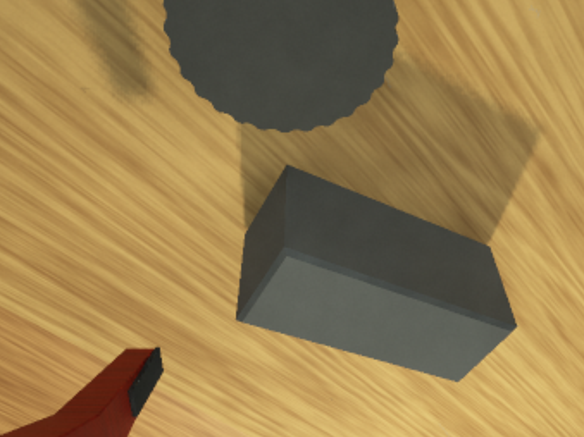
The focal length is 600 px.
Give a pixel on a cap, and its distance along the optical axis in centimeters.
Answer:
(281, 12), 10.3 centimeters

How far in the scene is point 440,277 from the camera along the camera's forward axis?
0.148 m

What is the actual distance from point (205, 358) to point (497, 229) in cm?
10.5

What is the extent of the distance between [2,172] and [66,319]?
54mm

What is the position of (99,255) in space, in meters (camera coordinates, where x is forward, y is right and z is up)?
(0.176, -0.052, -0.010)

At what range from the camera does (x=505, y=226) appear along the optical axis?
168mm

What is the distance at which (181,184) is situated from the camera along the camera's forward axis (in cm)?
16.0

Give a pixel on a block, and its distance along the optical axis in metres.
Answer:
[369,279], 0.136 metres

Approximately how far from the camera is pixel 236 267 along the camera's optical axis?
0.179m

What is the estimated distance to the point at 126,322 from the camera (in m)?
0.195

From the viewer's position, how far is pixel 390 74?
0.451ft

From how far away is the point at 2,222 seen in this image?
0.554ft

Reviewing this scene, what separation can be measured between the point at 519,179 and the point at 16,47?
12.3 centimetres

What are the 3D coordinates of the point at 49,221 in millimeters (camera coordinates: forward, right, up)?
(168, -62, -1)

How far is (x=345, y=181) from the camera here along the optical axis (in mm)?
158
